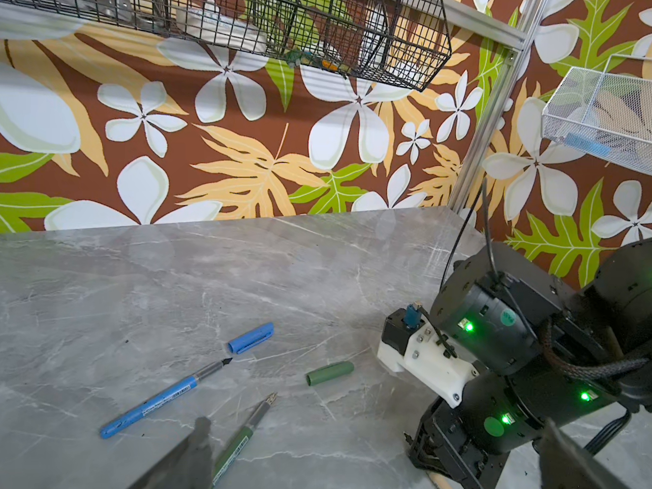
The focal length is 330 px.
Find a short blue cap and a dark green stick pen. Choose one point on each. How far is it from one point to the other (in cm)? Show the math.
Short blue cap: pixel (252, 338), depth ≈ 39.7 cm
Dark green stick pen: pixel (239, 443), depth ≈ 30.4 cm
Difference in the image plane ≈ 7.4 cm
Depth difference = 39.7 − 30.4 = 9.3 cm
Straight-line distance = √(difference in the image plane² + depth difference²) = √(7.4² + 9.3²) = 11.9 cm
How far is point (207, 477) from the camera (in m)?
0.094
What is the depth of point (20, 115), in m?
0.386
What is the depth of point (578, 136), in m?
0.575
